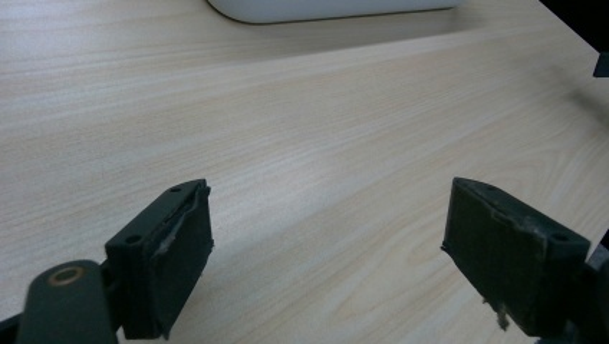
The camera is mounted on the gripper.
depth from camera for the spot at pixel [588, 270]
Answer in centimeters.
6.1

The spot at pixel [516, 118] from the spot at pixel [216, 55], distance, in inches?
10.0

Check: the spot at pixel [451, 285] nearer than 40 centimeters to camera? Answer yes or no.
yes

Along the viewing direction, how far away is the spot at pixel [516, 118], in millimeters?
271

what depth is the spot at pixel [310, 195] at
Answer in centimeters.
15.6

